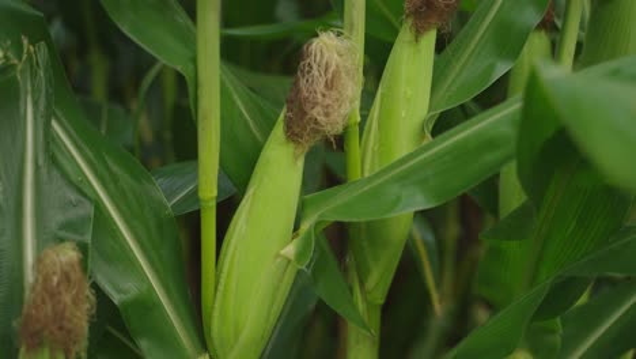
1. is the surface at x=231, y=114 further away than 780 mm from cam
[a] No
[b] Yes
[b]
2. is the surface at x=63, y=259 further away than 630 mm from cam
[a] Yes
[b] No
[a]
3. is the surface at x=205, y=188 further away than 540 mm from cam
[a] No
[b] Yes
[b]
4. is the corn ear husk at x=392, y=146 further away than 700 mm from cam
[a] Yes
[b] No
[a]
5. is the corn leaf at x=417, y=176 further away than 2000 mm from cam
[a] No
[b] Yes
[a]
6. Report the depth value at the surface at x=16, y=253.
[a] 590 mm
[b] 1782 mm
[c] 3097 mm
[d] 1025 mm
[d]
